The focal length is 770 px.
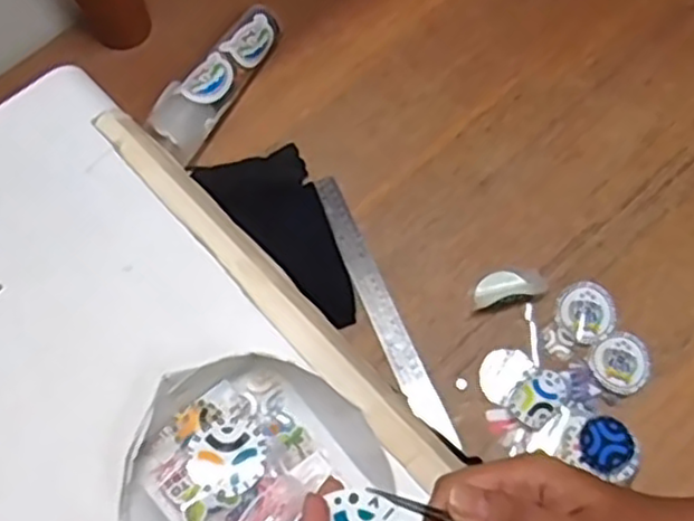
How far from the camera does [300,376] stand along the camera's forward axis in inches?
21.54

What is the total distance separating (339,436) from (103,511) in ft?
0.563

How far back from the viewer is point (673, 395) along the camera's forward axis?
0.718 m

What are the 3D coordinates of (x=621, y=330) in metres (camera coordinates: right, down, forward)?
(0.274, 0.070, 0.750)

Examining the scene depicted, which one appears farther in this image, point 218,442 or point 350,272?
point 350,272

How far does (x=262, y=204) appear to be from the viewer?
2.588 ft

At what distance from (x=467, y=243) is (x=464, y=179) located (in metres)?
0.073

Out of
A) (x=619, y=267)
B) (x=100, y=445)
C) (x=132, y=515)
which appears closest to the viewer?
(x=132, y=515)

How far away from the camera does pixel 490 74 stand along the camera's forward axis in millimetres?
888

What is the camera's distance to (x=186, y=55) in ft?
3.051

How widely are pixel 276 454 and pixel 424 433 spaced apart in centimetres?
10.9

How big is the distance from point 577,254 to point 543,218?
0.175 ft

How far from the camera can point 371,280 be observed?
78.6 cm

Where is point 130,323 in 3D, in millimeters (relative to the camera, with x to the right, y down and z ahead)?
(-165, 48, 603)

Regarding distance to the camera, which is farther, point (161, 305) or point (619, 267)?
point (619, 267)

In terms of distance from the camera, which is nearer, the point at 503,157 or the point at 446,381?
the point at 446,381

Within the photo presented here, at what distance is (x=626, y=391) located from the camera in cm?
72.0

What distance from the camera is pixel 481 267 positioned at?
2.591 feet

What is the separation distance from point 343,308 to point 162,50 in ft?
1.303

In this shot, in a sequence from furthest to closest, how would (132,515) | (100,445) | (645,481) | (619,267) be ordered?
(619,267), (645,481), (100,445), (132,515)

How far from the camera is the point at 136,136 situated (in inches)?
26.37

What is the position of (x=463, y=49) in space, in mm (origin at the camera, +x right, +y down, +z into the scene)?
(138, -251, 904)

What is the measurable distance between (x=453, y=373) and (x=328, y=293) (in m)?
0.147
